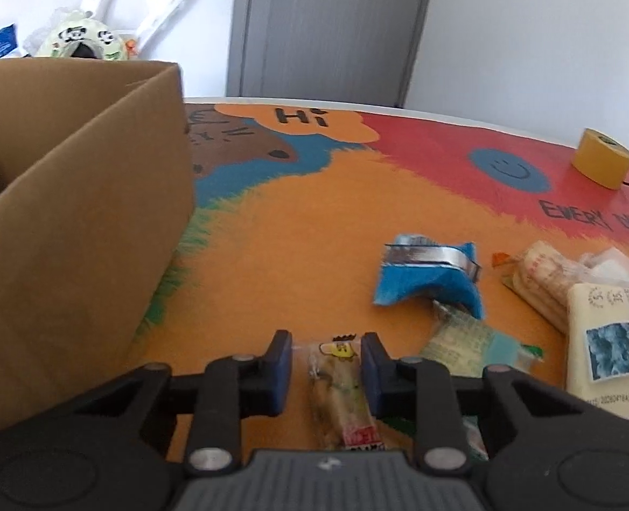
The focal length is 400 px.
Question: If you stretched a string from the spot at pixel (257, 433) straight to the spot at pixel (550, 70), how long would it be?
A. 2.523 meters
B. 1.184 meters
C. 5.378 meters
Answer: B

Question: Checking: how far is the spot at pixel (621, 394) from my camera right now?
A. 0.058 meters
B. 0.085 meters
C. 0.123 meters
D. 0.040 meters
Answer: C

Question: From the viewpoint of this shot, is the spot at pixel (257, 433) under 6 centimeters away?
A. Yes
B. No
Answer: B

